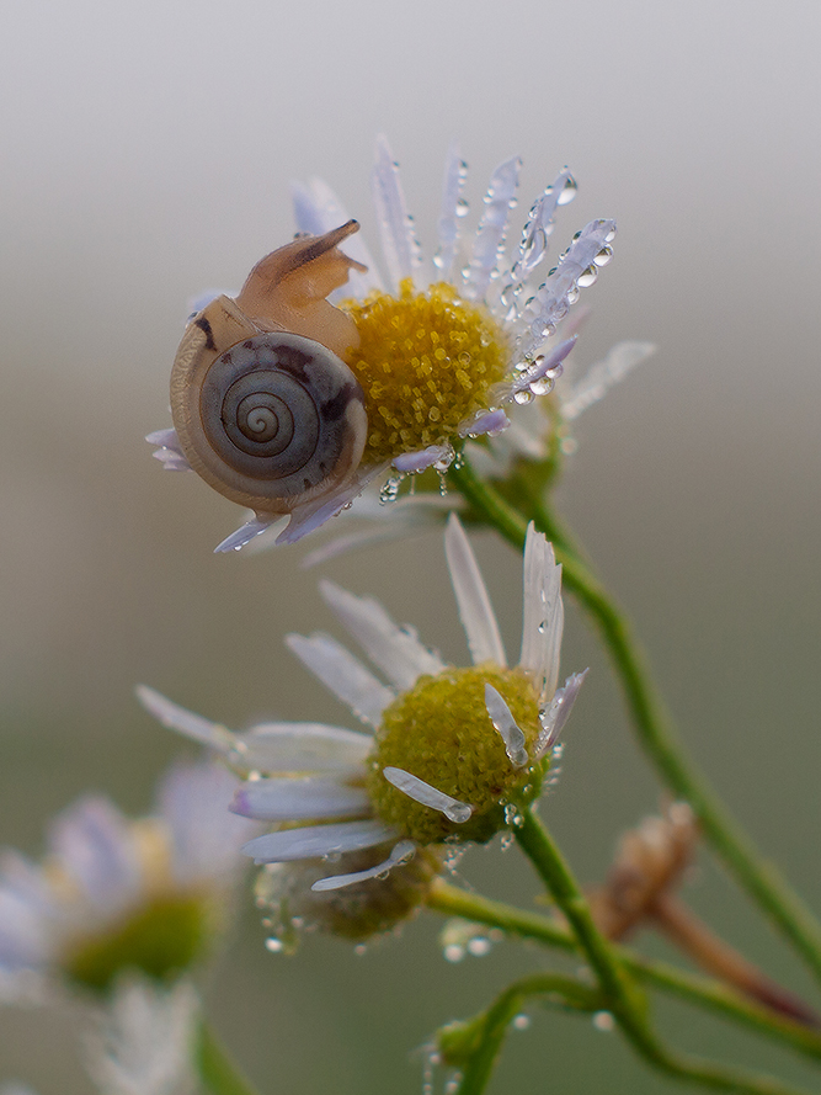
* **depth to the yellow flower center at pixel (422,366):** 5.7 centimetres
